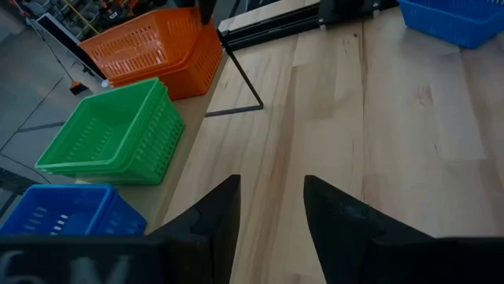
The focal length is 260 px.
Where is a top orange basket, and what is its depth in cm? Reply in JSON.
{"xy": [144, 46], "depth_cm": 31.7}
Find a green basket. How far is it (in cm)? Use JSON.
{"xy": [118, 155], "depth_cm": 23.6}
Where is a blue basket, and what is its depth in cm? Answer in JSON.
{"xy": [465, 22], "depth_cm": 36.8}
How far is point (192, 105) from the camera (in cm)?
36.1
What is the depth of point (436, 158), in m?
0.327
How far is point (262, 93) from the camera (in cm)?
55.0
